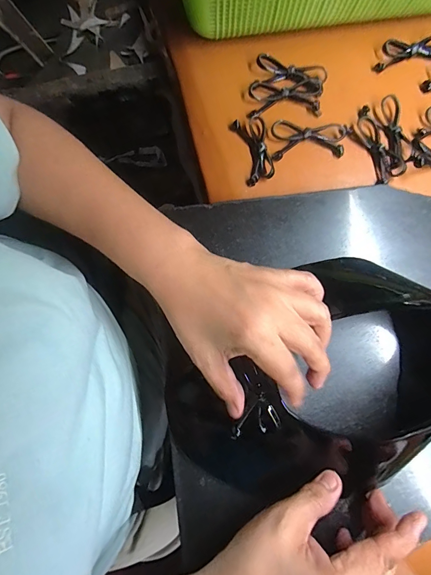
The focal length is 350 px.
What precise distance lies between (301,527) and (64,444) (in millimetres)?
176

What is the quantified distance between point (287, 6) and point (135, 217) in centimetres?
26.7

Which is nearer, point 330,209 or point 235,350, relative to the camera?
point 235,350

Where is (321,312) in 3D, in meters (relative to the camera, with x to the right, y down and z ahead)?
(0.079, 0.019, 0.259)

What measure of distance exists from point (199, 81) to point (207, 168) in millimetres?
104

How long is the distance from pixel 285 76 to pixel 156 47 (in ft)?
2.400

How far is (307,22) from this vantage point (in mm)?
358

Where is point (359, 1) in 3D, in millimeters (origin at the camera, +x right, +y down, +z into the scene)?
(145, -286, 337)

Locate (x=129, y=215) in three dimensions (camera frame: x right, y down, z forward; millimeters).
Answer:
(-66, -55, 267)

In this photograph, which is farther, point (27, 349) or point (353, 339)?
point (353, 339)

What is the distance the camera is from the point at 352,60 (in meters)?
0.382

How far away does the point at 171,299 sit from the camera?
250mm

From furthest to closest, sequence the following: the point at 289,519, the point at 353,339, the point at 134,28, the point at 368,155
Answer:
the point at 134,28 > the point at 368,155 > the point at 353,339 > the point at 289,519

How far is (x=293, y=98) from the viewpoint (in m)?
0.373

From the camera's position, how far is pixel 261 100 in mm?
378

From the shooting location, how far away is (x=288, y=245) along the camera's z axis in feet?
1.093

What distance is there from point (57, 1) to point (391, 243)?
119.5 cm

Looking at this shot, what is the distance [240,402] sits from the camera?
0.273m

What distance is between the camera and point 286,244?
0.333 meters

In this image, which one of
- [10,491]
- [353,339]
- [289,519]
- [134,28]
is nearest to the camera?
[10,491]

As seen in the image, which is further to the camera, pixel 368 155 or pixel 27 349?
pixel 368 155

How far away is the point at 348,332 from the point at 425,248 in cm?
11.2

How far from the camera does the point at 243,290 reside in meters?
0.244
